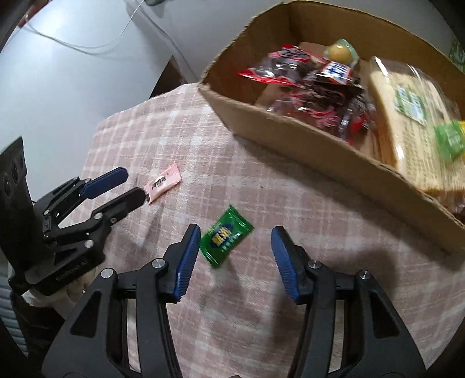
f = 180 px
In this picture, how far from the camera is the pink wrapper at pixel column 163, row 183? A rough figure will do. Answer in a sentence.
The pink wrapper at pixel column 163, row 183 appears at a camera distance of 17 cm.
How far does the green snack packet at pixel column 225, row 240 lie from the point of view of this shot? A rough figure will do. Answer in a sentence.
The camera is separated from the green snack packet at pixel column 225, row 240 by 13 cm.
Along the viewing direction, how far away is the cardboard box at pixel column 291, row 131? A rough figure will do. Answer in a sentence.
In camera coordinates, the cardboard box at pixel column 291, row 131 has a depth of 8 cm.
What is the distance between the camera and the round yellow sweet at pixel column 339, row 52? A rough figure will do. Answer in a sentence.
The round yellow sweet at pixel column 339, row 52 sits 11 cm from the camera.
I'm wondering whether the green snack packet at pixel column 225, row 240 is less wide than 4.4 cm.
Yes.
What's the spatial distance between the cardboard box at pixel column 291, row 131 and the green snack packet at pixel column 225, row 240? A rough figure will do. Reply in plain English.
Straight-line distance, the cardboard box at pixel column 291, row 131 to the green snack packet at pixel column 225, row 240: 9 cm.
